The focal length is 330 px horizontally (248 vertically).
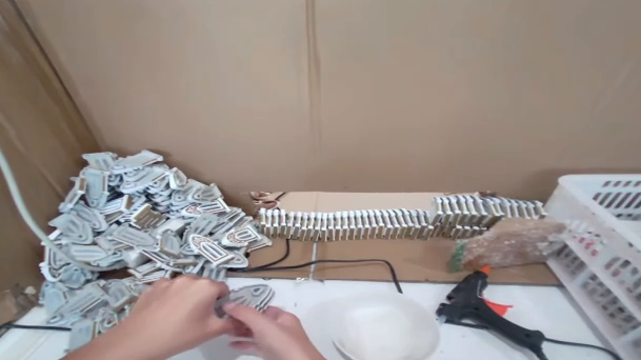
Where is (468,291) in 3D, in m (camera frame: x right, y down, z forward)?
(0.186, 0.188, 0.403)

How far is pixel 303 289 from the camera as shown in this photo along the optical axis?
438 mm

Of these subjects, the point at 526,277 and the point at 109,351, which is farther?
the point at 526,277

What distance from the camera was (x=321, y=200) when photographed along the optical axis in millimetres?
698

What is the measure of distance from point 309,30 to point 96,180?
14.82 inches

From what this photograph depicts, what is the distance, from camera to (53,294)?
1.361 ft

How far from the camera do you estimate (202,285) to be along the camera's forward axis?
0.28m

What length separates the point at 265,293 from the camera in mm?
330

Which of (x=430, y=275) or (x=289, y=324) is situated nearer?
(x=289, y=324)

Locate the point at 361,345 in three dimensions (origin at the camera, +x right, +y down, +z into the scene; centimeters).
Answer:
(4.4, 23.5, 32.6)

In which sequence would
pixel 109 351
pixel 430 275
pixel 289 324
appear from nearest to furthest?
pixel 109 351, pixel 289 324, pixel 430 275

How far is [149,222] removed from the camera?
0.48m

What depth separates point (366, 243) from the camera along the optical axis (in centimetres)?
53.6

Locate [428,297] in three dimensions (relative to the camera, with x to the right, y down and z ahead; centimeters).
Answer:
(14.1, 20.6, 41.6)

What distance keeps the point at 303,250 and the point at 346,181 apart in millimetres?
167

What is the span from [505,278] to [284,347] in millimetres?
357

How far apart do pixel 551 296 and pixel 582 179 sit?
0.708ft

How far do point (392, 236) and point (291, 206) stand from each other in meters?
0.24

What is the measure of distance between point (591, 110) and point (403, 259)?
0.36 m

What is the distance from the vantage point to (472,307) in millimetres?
377

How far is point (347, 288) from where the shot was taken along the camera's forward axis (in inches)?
17.28

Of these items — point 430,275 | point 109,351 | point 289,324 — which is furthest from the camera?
point 430,275
